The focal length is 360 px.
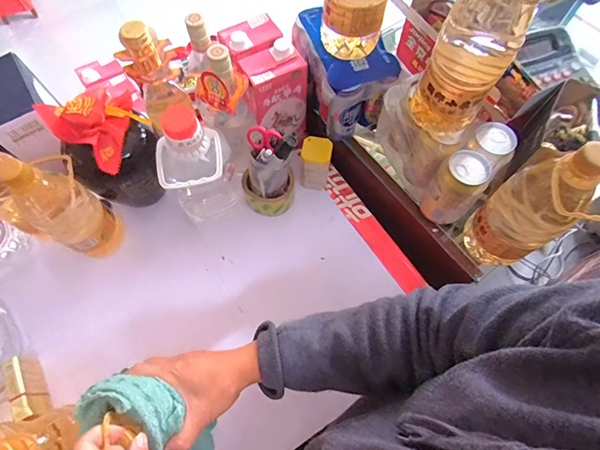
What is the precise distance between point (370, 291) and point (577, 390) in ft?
1.371

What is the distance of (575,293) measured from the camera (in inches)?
9.70

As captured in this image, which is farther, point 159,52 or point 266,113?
point 266,113

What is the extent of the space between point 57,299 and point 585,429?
694 mm

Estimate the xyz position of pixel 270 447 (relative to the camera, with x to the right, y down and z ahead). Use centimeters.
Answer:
(-5.8, 43.8, 71.3)

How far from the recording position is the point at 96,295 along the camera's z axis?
61.2 centimetres

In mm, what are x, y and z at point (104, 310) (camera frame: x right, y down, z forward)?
(-326, 142, 603)

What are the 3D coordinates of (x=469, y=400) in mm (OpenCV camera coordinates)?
(108, 112, 231)

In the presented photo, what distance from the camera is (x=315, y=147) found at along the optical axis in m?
0.605

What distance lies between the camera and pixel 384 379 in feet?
1.165

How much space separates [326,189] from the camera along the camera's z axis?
68.4 cm

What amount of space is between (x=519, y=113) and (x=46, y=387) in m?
0.810

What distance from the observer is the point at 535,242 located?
444mm

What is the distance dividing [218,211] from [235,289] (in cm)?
14.7

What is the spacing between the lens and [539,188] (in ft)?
1.309

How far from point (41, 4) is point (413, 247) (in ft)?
8.423

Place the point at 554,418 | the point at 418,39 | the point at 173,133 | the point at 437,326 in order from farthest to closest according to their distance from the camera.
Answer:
1. the point at 418,39
2. the point at 173,133
3. the point at 437,326
4. the point at 554,418

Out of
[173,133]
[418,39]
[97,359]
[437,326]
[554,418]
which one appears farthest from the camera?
[418,39]

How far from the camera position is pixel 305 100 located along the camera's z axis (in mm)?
621

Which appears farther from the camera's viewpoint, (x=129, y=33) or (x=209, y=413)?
(x=129, y=33)

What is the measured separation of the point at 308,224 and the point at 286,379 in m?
0.330

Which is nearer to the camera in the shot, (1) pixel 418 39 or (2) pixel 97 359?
(2) pixel 97 359

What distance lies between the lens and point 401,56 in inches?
27.79
